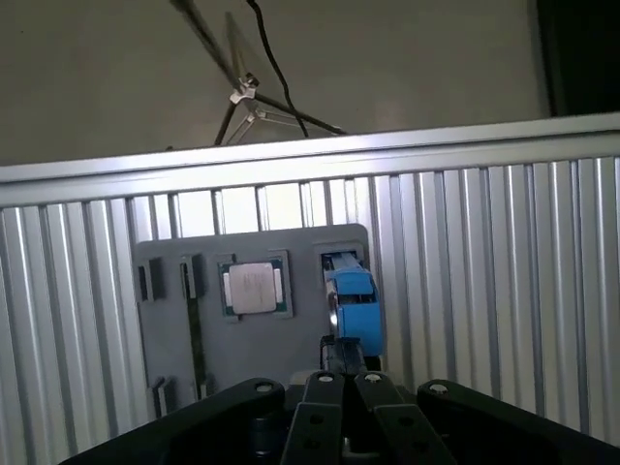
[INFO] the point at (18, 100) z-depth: 118 centimetres
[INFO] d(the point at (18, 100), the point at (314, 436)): 150 centimetres
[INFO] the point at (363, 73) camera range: 115 centimetres
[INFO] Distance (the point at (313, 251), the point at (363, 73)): 97 centimetres
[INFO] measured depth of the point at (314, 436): 9 centimetres
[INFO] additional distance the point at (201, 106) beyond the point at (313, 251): 83 centimetres
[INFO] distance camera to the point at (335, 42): 115 centimetres
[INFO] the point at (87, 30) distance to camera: 118 centimetres
